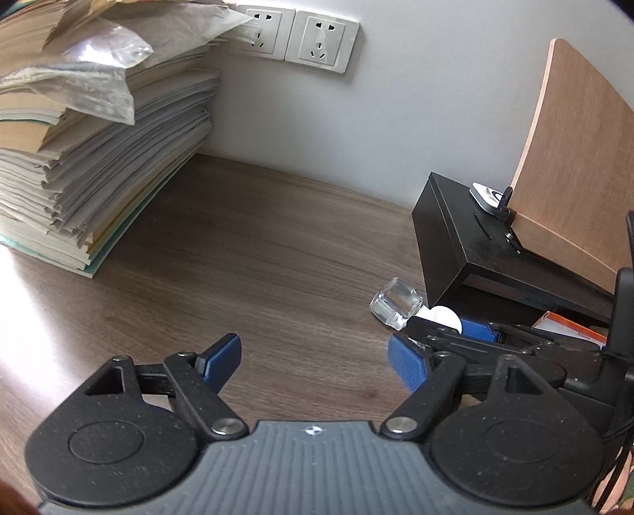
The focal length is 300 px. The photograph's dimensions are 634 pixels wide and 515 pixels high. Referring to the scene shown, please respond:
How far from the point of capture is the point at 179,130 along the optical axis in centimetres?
31.5

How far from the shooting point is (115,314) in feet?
0.686

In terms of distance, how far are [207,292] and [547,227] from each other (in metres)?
0.384

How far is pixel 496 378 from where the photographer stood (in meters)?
0.076

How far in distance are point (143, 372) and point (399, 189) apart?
0.430 metres

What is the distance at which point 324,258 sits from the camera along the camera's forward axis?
0.316 meters

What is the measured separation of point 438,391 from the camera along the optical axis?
0.074 metres

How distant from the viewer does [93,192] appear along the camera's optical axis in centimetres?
19.5

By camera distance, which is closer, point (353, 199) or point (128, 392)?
point (128, 392)

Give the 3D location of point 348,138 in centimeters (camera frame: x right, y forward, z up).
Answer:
(4.8, 39.4, 19.0)

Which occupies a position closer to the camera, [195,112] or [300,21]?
[300,21]

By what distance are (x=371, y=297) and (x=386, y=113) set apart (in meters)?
0.257

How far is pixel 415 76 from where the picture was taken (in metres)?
0.316

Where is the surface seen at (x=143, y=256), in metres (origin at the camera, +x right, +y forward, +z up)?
(-0.170, 0.258, 0.013)

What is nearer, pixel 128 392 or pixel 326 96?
pixel 128 392

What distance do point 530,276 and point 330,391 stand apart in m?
0.247

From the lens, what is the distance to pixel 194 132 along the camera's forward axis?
1.145 feet
